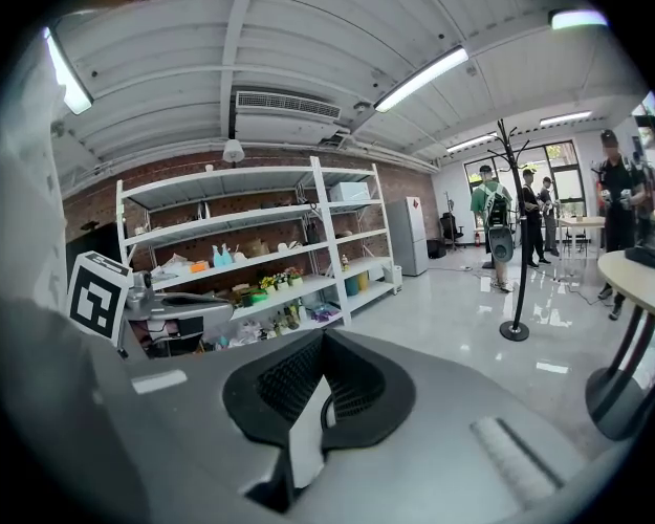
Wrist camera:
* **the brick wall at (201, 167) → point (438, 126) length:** 12.9 ft
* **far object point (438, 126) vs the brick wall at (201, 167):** Point (438, 126)
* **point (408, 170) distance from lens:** 11.2 ft
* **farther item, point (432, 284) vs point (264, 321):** Point (432, 284)
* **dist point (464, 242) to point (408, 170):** 9.0 ft
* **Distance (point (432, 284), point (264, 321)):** 7.9 ft
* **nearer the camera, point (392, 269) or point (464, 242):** Point (392, 269)
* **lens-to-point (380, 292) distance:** 6.6 ft
